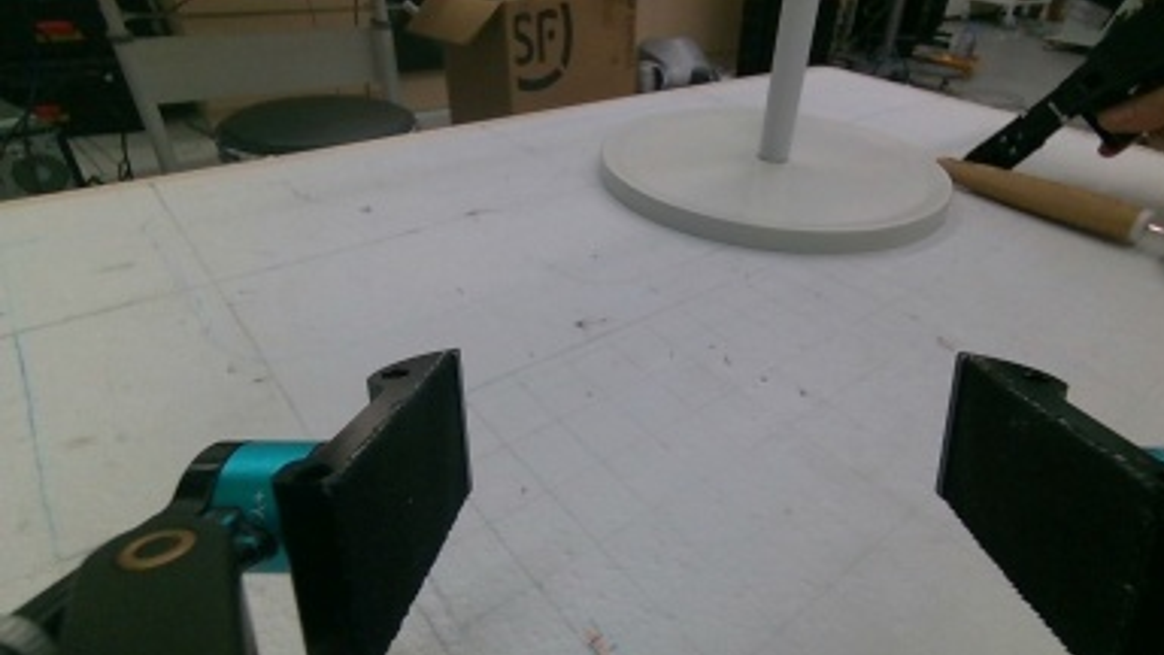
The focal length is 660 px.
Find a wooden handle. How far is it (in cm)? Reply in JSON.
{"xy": [1086, 210], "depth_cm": 36.9}
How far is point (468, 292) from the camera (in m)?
0.281
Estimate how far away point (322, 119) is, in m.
1.111
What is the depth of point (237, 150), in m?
1.022
